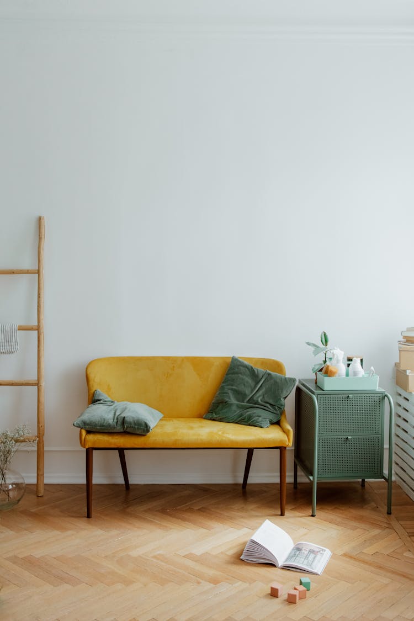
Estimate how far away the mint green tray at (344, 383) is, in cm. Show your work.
Endpoints: (316, 382), (378, 383)
True size: about 37.8 cm
Apparent size = sqrt((378 - 316)^2 + (383 - 382)^2) = 62 px
Focal length: about 570 px
Depth = focal length * true size / apparent size = 570 * 37.8 / 62 = 347.5 cm
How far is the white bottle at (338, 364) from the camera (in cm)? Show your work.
Endpoints: (336, 348), (340, 377)
True size: about 17.8 cm
Apparent size = sqrt((340 - 336)^2 + (377 - 348)^2) = 29 px
Depth = focal length * true size / apparent size = 570 * 17.8 / 29 = 349.9 cm
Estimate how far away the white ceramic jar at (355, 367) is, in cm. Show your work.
Endpoints: (356, 357), (356, 377)
True size: about 12.4 cm
Apparent size = 377 - 357 = 20 px
Depth = focal length * true size / apparent size = 570 * 12.4 / 20 = 353.4 cm
